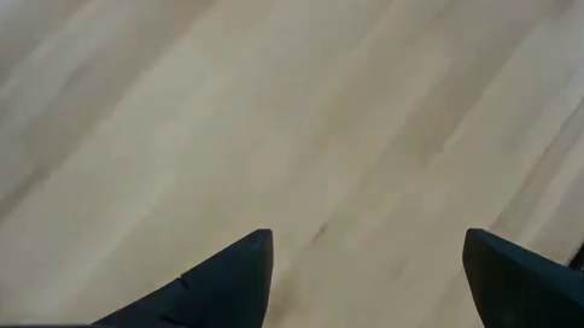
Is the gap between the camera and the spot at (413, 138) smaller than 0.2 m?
No.
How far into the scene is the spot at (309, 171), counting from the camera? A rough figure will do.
The spot at (309, 171) sits about 0.40 m away.
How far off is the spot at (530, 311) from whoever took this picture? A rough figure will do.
Estimated at 0.07 m.
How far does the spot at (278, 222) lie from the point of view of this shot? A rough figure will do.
Maybe 0.39 m.
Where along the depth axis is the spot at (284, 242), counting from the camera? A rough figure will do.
I'd say 0.39 m.
